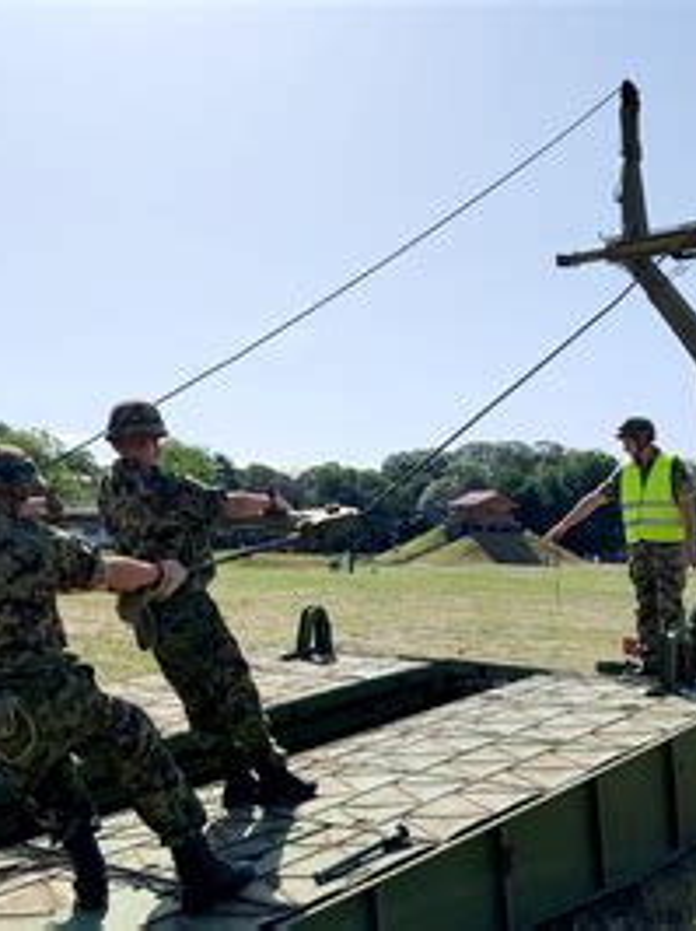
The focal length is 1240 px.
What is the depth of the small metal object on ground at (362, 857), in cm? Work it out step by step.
Opposite edges: (313, 879), (410, 831)
Physical size ≈ 37.0 cm
Size in pixels = √((410 − 313)² + (879 − 831)²) = 108 px
Distance from the camera = focal length × physical size / size in pixels = 1240 × 37.0 / 108 = 424.8 cm
